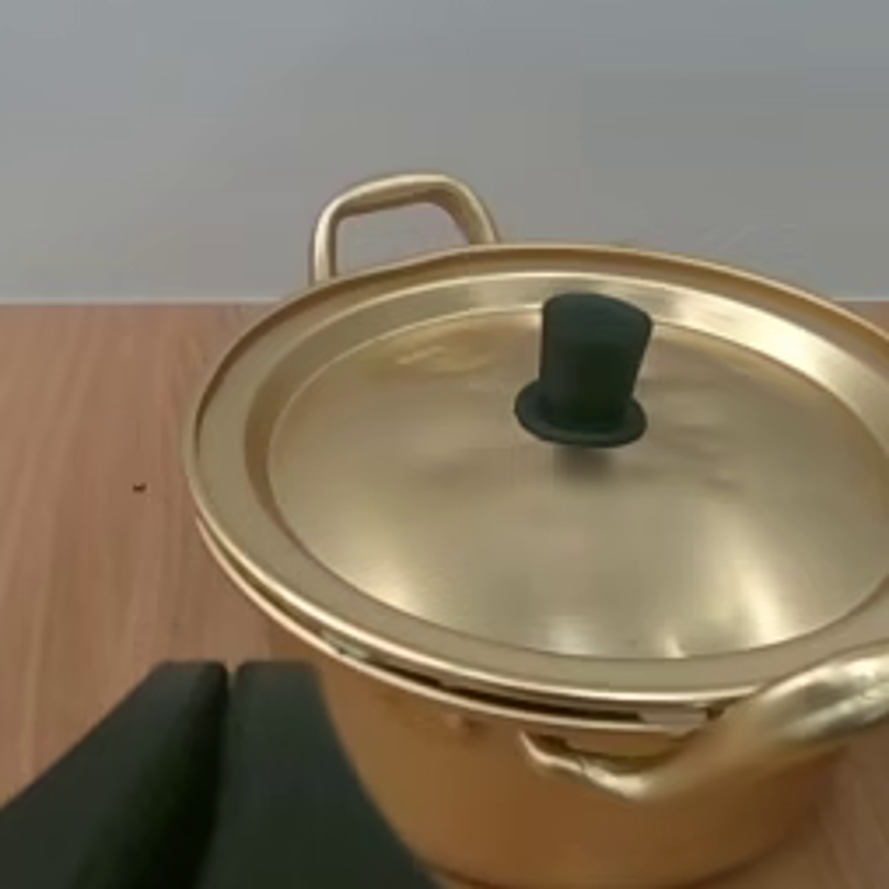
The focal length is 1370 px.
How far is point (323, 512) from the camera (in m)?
0.270
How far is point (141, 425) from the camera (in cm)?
42.3
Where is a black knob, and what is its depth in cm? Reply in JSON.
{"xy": [579, 400], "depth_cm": 27.5}
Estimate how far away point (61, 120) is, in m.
0.458
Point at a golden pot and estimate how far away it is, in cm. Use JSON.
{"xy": [624, 530], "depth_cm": 25.8}
